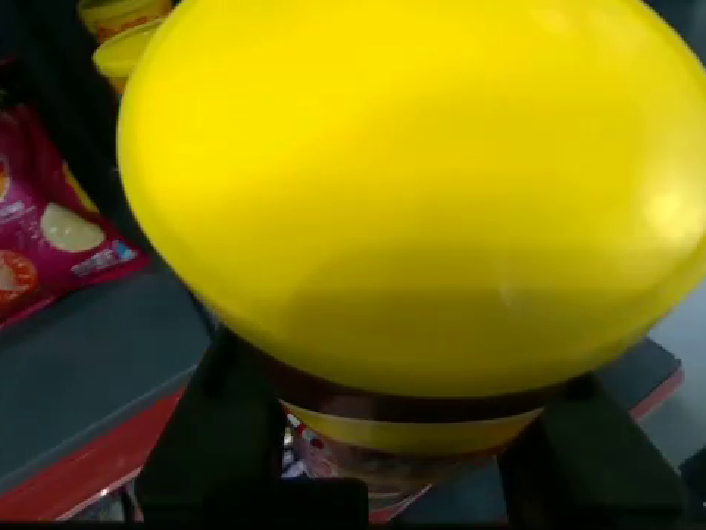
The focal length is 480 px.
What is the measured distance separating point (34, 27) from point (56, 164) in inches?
4.76

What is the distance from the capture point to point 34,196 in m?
0.400

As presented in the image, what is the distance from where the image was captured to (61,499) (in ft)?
1.039

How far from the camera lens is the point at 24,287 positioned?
0.398 meters

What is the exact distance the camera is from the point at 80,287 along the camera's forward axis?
0.429 meters

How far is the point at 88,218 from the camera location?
0.441 meters

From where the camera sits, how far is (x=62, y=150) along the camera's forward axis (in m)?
0.479

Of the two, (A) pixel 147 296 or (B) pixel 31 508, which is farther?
(A) pixel 147 296

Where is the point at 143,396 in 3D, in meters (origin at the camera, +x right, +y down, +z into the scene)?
(-0.148, 0.093, 0.336)

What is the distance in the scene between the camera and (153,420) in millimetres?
329

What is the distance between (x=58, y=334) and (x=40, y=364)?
29 millimetres

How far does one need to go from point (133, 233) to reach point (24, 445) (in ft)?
0.723

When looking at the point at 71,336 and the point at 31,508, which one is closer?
the point at 31,508

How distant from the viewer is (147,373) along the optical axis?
13.94 inches

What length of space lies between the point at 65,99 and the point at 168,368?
29.7 centimetres

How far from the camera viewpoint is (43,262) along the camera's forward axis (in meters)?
0.397

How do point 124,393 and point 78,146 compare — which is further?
point 78,146

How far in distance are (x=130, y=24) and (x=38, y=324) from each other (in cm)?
26.2

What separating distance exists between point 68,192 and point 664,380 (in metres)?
1.294

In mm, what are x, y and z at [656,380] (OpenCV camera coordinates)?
(731, 279, 1169)

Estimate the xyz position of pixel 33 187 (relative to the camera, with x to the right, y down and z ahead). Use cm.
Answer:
(-27.3, -6.6, 40.5)
